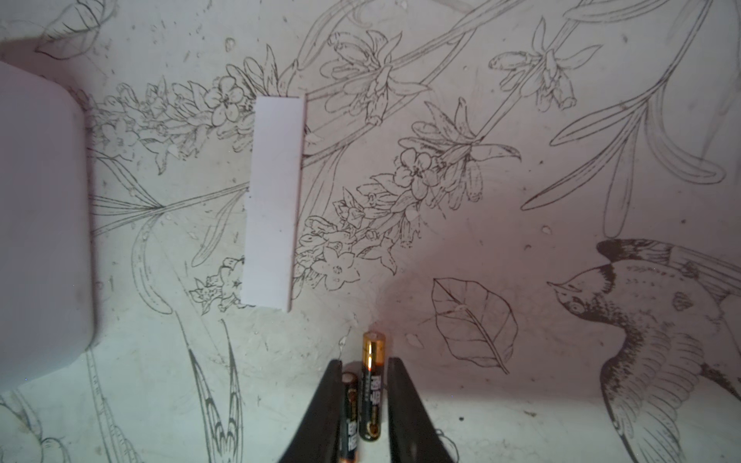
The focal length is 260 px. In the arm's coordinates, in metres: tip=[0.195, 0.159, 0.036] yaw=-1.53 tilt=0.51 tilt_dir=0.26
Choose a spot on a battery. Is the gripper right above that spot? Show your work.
Battery: pixel (374, 340)
Going straight down, the gripper lands at: (371, 350)
Error right in the picture ≈ 0.001 m
Error up in the picture ≈ 0.005 m
Picture right, in the arm's axes = (cos(yaw), sin(yaw)) = (cos(-1.53), sin(-1.53)) = (0.041, -0.999)
Picture up, in the arm's axes = (-sin(yaw), cos(yaw)) = (0.999, 0.041)
Move = error right × picture right + error up × picture up = 0.001 × (0.041, -0.999) + 0.005 × (0.999, 0.041) = (0.005, -0.001) m
Goal = tip + move = (0.195, 0.159) + (0.005, -0.001) = (0.200, 0.158) m
Length of the move = √(0.005² + (-0.001)²) = 0.005 m
Lined up (within 0.02 m)? 0.005 < 0.02, so yes
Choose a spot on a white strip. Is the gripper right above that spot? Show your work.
White strip: pixel (271, 203)
Going straight down, the gripper lands at: (371, 350)
Error right in the picture ≈ -0.048 m
Error up in the picture ≈ 0.063 m
Picture right, in the arm's axes = (cos(yaw), sin(yaw)) = (cos(-1.53), sin(-1.53)) = (0.041, -0.999)
Picture up, in the arm's axes = (-sin(yaw), cos(yaw)) = (0.999, 0.041)
Move = error right × picture right + error up × picture up = -0.048 × (0.041, -0.999) + 0.063 × (0.999, 0.041) = (0.061, 0.051) m
Goal = tip + move = (0.195, 0.159) + (0.061, 0.051) = (0.256, 0.210) m
Length of the move = √(0.061² + 0.051²) = 0.080 m
Lined up (within 0.02 m)? 0.080 ≥ 0.02, so no
